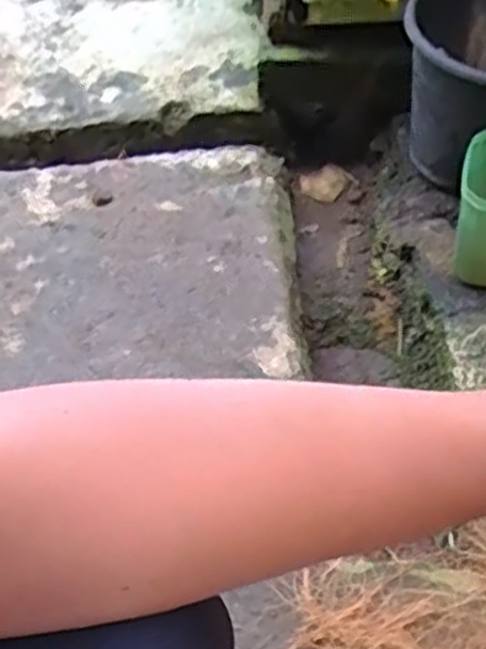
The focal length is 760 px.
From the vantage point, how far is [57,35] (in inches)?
56.47

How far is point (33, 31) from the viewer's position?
4.761ft

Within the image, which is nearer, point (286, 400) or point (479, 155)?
point (286, 400)

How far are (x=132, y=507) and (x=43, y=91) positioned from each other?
122.2cm

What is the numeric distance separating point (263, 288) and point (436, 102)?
1.122 ft

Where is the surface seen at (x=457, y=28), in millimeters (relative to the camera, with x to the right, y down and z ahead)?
(308, -413, 1210)

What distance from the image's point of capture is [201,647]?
11.53 inches

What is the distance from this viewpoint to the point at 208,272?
108.1 centimetres

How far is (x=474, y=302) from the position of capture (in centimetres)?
105.7

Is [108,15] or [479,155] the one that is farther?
[108,15]

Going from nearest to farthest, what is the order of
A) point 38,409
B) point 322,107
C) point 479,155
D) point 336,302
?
point 38,409 < point 479,155 < point 336,302 < point 322,107

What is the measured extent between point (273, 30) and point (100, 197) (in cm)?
36.5

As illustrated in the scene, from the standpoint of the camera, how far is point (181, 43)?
1430 mm

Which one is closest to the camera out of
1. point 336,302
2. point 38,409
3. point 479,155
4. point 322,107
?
point 38,409

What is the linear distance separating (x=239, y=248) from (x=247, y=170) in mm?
155

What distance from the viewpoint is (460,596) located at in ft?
2.466

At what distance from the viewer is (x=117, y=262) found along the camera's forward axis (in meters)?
1.107

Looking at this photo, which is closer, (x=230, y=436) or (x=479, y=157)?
(x=230, y=436)

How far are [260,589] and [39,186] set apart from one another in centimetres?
73.3

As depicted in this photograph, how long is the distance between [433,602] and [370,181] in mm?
766

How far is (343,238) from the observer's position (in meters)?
1.281

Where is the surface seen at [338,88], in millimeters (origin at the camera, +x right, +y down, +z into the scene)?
(154, -370, 1337)

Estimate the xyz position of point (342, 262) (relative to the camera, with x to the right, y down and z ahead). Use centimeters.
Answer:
(15.8, -9.1, 125.6)
